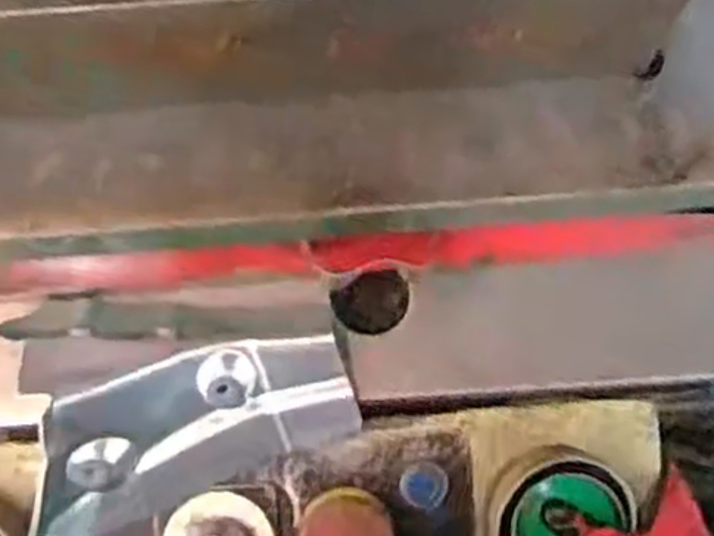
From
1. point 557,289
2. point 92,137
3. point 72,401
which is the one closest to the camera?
point 92,137

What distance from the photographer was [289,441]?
0.634 m

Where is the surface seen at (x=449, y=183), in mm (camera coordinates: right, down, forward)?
(48, -44, 536)

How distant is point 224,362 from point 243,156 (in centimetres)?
15.0

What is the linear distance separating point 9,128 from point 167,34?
0.094 meters

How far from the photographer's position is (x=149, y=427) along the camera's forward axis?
0.613m

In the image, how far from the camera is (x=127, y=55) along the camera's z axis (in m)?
0.498

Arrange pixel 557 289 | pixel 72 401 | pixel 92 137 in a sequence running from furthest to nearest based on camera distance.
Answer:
pixel 557 289
pixel 72 401
pixel 92 137

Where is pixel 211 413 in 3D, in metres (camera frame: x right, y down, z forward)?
(-0.088, 0.088, 0.620)

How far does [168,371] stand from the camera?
60.5 centimetres

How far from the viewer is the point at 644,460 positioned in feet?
2.110

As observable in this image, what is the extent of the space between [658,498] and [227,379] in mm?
269

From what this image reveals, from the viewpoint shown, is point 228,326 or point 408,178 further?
point 228,326

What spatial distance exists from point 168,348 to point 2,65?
0.192m

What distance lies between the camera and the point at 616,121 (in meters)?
0.530

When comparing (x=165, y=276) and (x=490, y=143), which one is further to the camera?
(x=165, y=276)

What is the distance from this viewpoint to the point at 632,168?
1.717ft

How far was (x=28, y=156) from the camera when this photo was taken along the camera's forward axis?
521 millimetres

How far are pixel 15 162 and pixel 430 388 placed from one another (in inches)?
11.02

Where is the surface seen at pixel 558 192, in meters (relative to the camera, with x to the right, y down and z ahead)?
(0.106, -0.040, 0.535)

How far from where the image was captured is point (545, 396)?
0.643 meters

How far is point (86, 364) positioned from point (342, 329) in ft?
0.497

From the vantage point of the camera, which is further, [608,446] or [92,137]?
[608,446]
